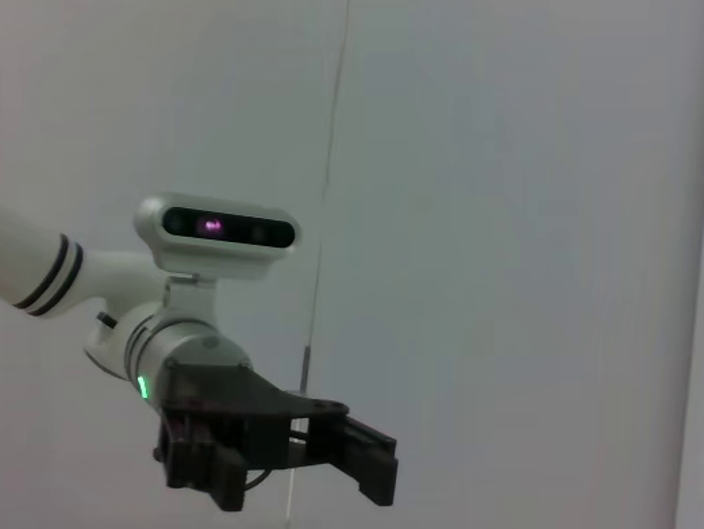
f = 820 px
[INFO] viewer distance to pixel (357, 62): 761 mm.
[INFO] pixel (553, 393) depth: 818 mm.
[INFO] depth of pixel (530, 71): 790 mm.
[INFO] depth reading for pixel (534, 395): 815 mm.
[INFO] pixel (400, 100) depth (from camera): 771 mm.
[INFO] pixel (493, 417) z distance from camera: 810 mm.
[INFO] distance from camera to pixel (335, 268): 774 mm.
